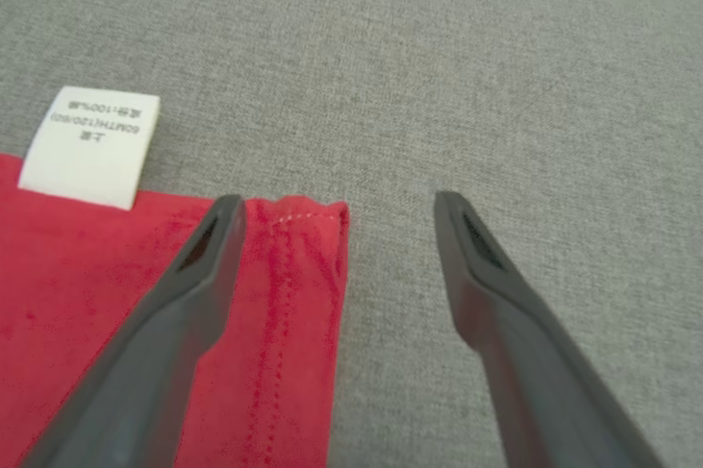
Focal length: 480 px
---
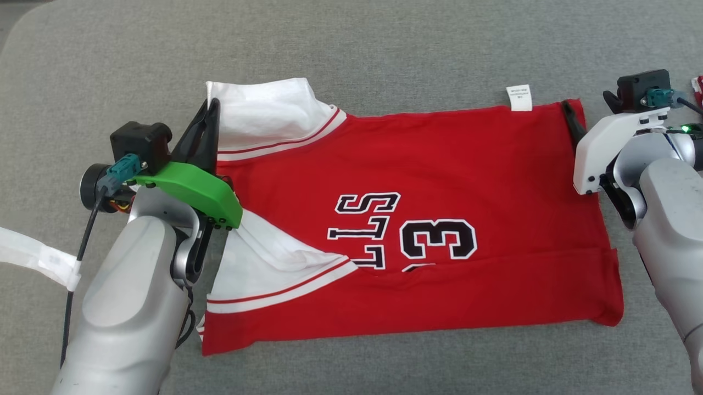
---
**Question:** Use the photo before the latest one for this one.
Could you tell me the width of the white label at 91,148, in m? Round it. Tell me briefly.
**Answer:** 0.03 m, roughly.

